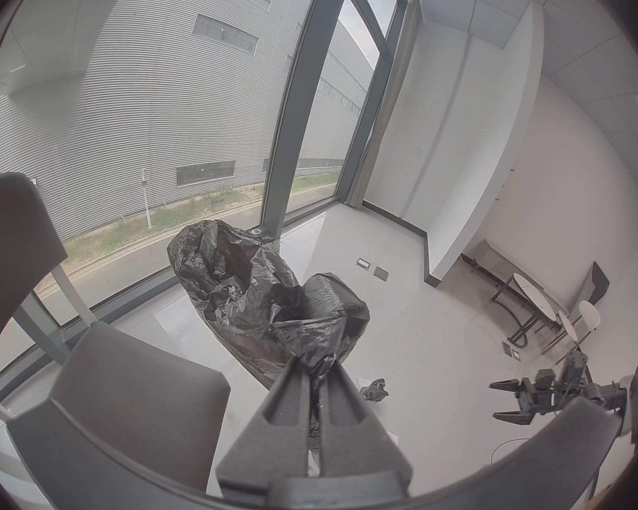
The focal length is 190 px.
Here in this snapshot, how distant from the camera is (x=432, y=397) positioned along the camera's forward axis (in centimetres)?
78.8

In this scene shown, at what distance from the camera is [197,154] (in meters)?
0.73

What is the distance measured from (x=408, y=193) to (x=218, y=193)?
2.44 metres

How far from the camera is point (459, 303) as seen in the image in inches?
60.98

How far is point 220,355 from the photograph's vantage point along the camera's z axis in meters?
0.70

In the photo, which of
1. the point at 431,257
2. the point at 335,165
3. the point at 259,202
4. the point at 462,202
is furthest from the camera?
the point at 335,165

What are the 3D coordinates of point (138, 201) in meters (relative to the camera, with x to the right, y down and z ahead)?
(-0.744, -0.221, 0.577)

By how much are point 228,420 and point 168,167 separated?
3.414 feet

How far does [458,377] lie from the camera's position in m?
0.91

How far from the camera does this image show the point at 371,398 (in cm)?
66.1

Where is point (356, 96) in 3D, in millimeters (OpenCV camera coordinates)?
(426, -1718, 1688)

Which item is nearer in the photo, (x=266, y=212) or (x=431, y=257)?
(x=266, y=212)

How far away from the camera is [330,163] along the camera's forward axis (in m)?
2.00

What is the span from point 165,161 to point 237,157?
419 mm

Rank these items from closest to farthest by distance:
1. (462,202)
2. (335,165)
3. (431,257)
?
1. (462,202)
2. (431,257)
3. (335,165)

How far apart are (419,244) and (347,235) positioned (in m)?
1.13

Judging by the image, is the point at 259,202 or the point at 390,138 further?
the point at 390,138

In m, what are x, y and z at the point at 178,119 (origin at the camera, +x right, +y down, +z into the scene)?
(-0.567, -0.554, 0.554)

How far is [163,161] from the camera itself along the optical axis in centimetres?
59.8

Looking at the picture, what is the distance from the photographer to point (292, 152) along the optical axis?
1.12 metres

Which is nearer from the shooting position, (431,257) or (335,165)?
(431,257)

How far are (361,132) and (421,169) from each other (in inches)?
37.49

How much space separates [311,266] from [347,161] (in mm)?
1707
